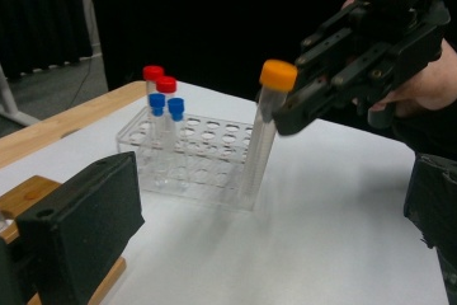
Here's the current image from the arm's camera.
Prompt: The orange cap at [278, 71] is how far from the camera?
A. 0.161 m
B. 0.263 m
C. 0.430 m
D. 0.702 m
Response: A.

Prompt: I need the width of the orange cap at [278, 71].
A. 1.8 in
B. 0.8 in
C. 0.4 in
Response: B.

